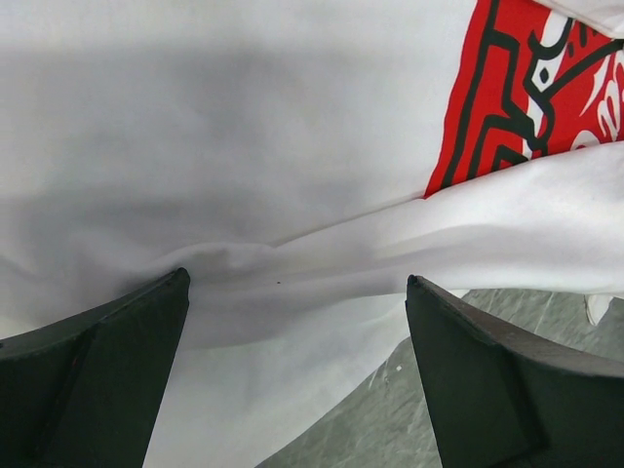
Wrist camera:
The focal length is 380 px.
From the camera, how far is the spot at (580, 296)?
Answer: 321 mm
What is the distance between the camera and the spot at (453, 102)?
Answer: 193 mm
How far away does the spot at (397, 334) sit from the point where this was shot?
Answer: 220 mm
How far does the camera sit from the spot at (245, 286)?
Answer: 164 mm
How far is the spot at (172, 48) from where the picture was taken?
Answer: 128 mm
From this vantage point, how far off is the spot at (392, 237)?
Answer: 192 mm
